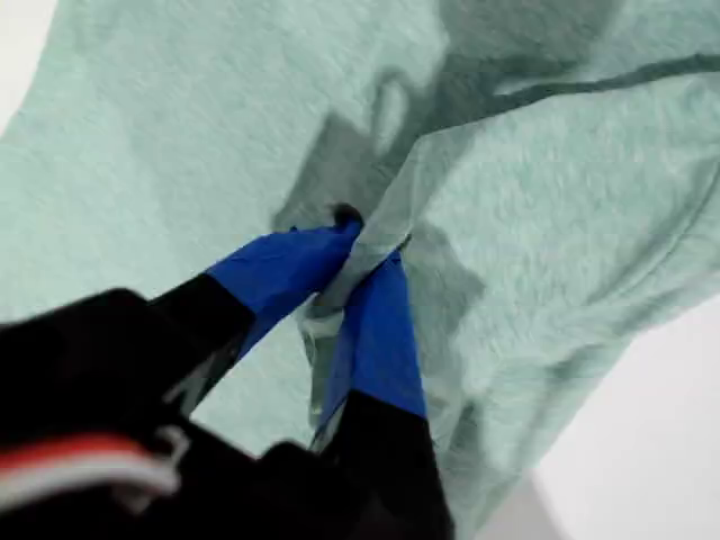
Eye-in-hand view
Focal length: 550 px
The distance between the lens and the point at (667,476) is 0.188 meters.
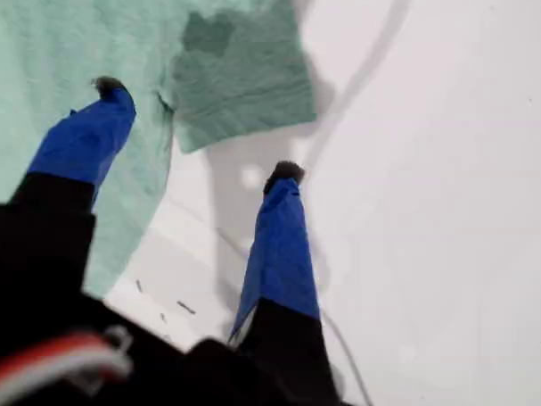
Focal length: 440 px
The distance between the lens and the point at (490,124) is 0.239 meters.
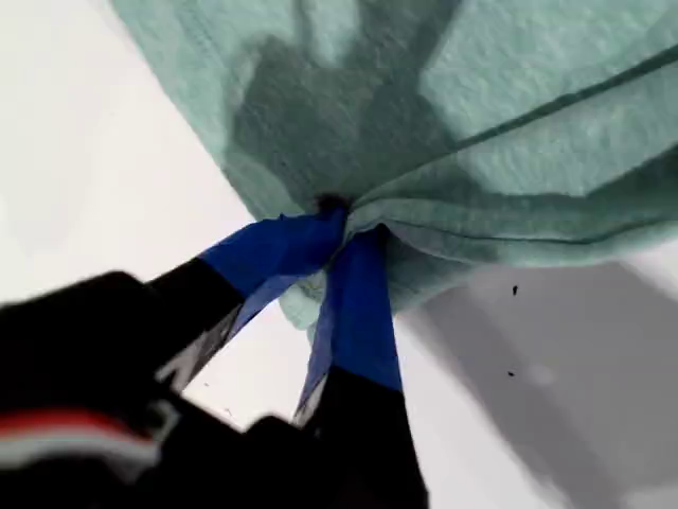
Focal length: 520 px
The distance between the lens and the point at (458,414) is 0.180 meters.
